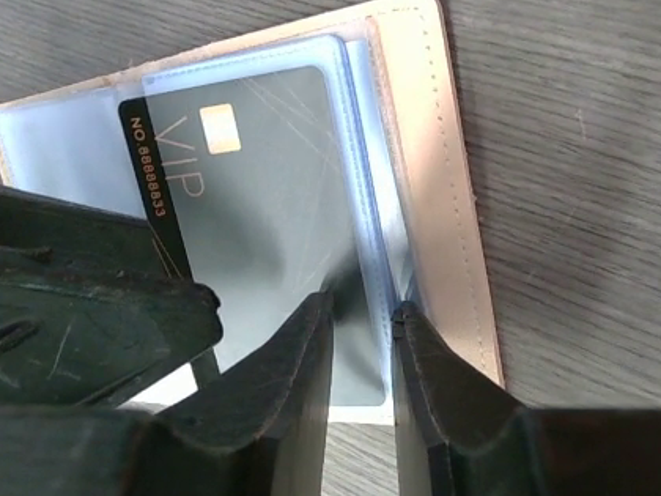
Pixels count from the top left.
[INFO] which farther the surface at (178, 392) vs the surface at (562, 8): the surface at (178, 392)
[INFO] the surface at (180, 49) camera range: 6.4 inches
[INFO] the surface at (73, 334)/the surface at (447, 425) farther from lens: the surface at (73, 334)
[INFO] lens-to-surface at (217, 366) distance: 6.7 inches
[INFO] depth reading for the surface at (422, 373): 3.7 inches
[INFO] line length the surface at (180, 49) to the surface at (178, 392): 4.0 inches
